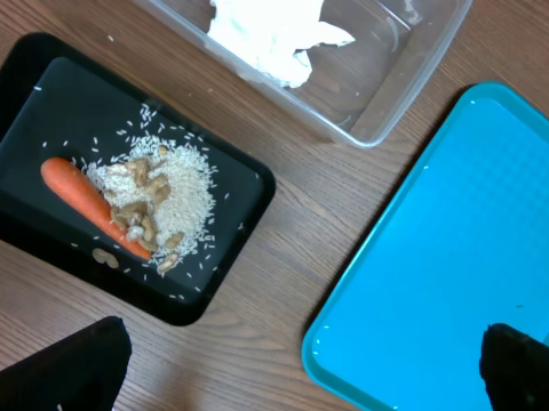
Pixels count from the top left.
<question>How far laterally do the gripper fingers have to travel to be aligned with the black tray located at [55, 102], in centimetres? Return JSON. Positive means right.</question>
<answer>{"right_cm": -25.3}</answer>
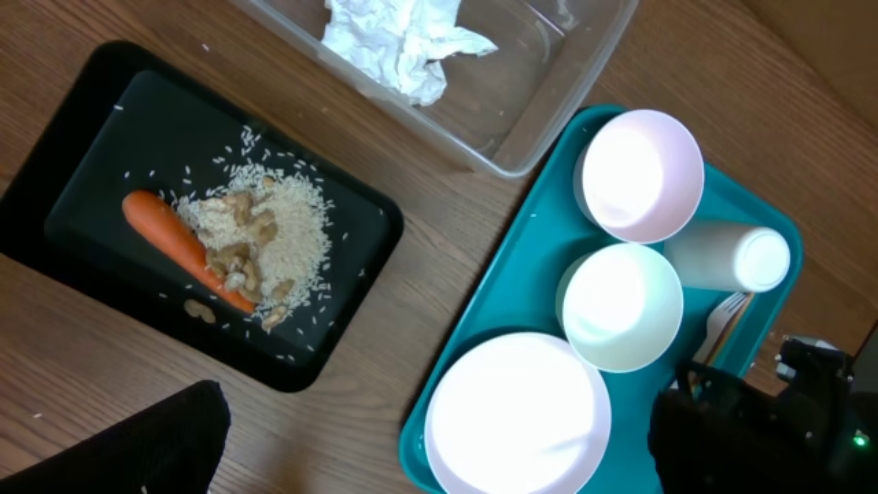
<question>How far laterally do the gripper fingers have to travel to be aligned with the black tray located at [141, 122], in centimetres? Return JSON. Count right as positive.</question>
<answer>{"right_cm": -25.1}</answer>
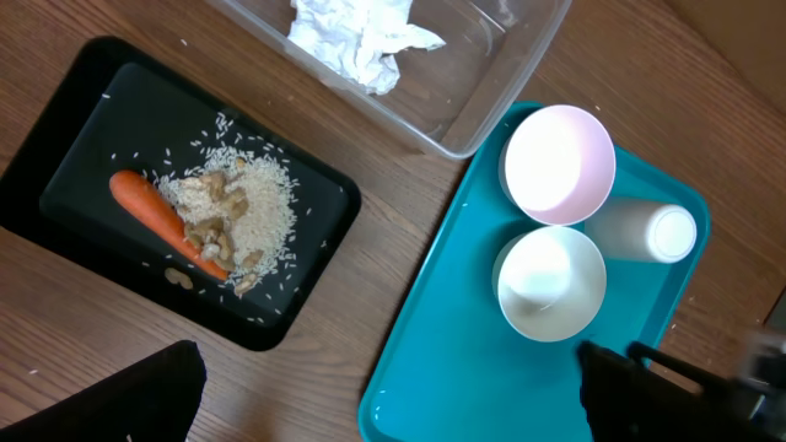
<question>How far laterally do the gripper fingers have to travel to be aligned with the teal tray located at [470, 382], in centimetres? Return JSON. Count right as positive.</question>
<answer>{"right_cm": 8.5}</answer>
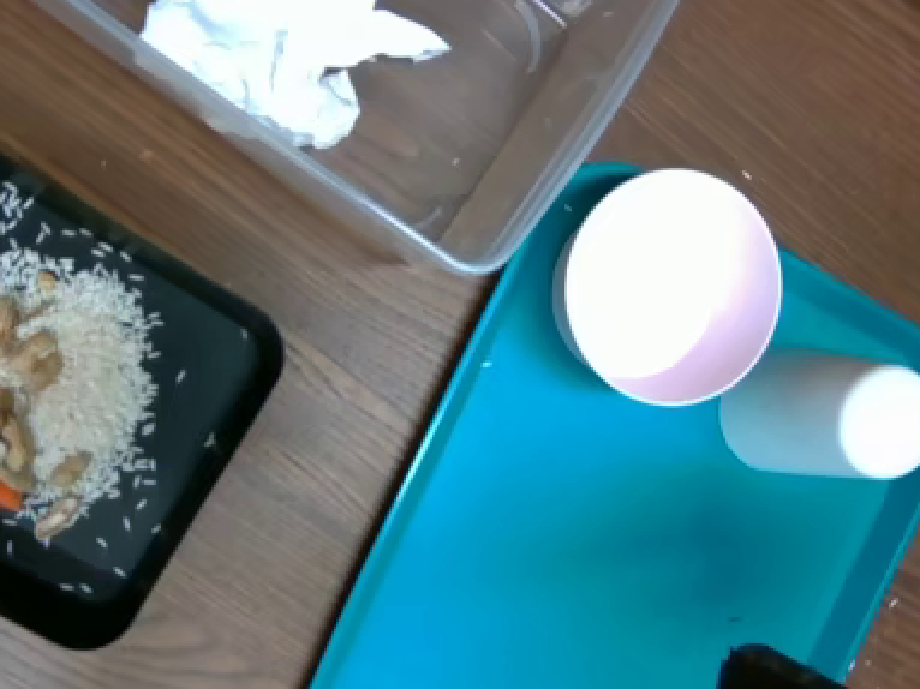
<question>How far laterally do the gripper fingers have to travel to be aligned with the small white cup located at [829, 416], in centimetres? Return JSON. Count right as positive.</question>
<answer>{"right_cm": 23.9}</answer>
